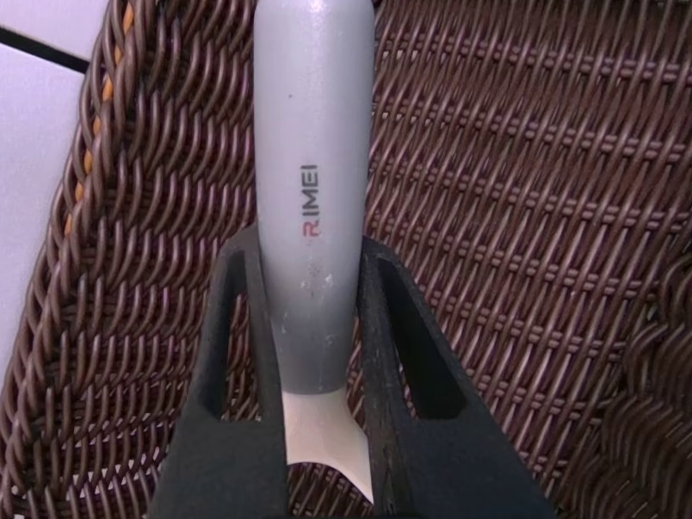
How far back from the lens is the peeler located at column 313, row 171? 10.9 cm
If I'm looking through this camera, how far away is point column 95, row 466? 19.4 cm
How far is point column 544, row 183 from where the picture was taken? 20.4 cm
What's the range from the camera to point column 163, row 430? 21.7 cm
From where this photo was taken, how far away is point column 449, row 18? 21.9 cm
What's the z-distance of point column 135, row 265 from the camera? 18.0 cm
